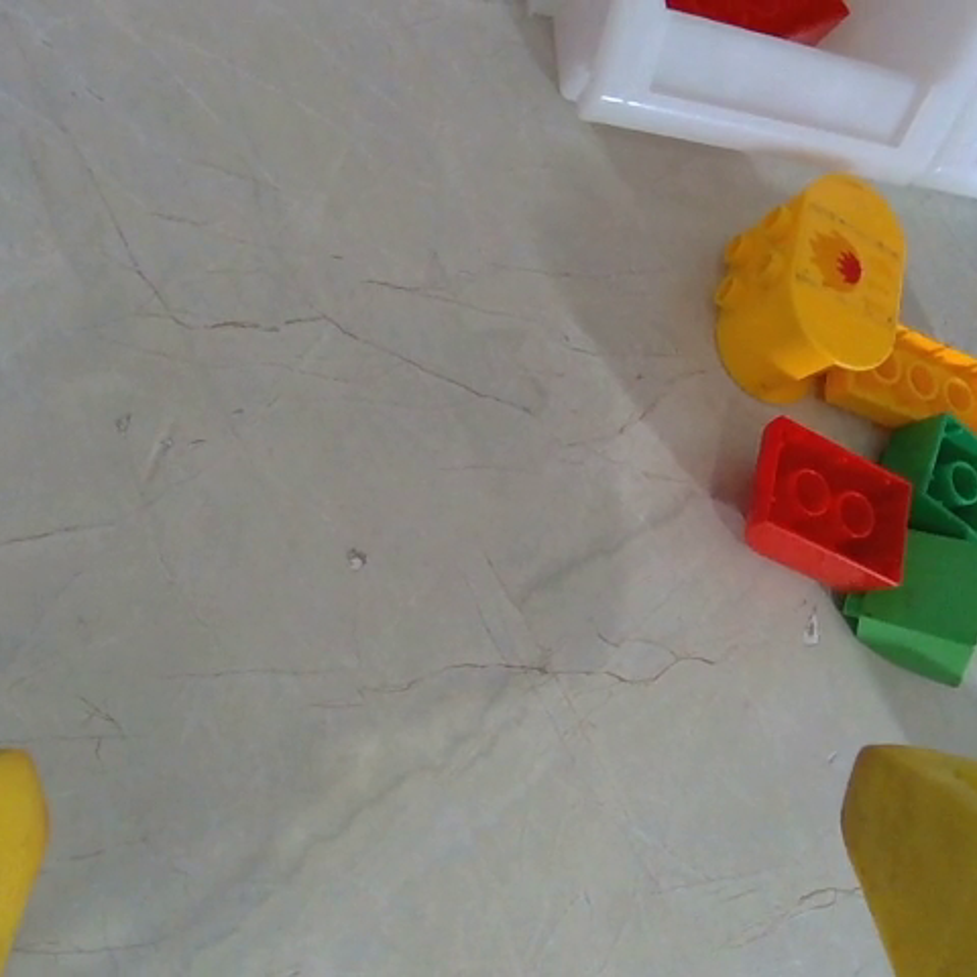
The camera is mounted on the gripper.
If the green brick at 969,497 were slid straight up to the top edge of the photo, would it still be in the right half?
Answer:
Yes.
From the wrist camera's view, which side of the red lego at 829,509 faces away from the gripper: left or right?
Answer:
Right.
